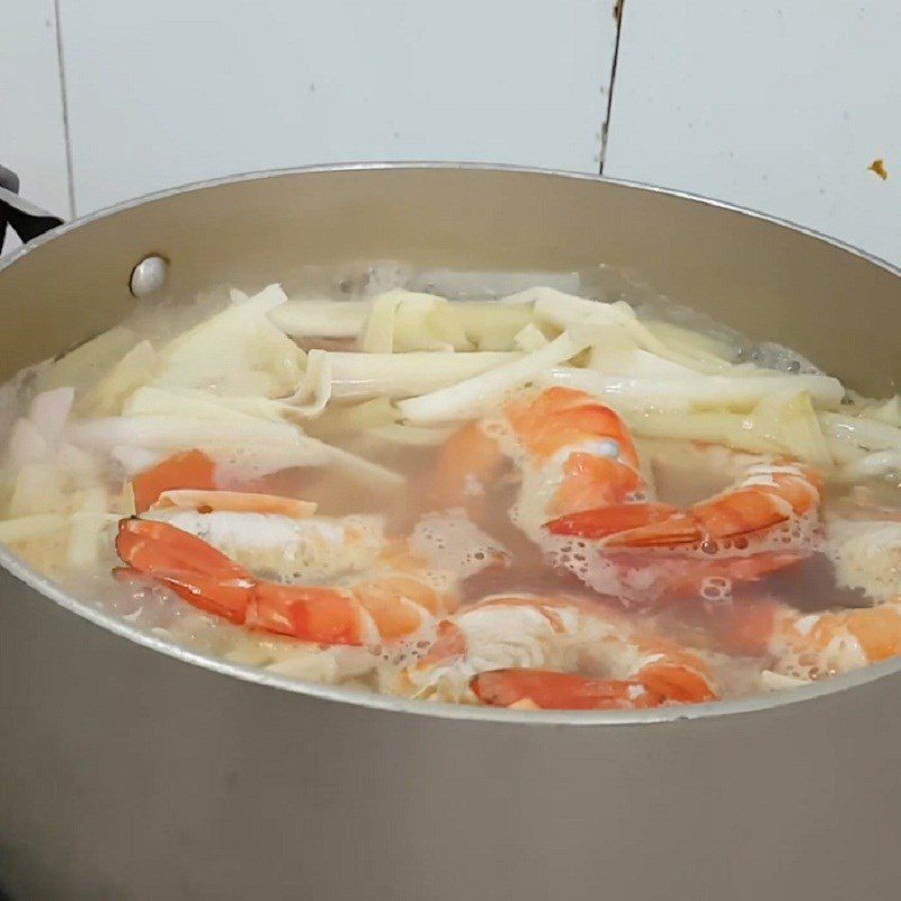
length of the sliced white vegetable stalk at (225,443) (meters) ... 0.100
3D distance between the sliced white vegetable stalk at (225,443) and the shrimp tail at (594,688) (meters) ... 0.178
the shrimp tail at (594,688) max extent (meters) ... 0.052
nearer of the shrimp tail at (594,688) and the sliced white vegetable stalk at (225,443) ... shrimp tail
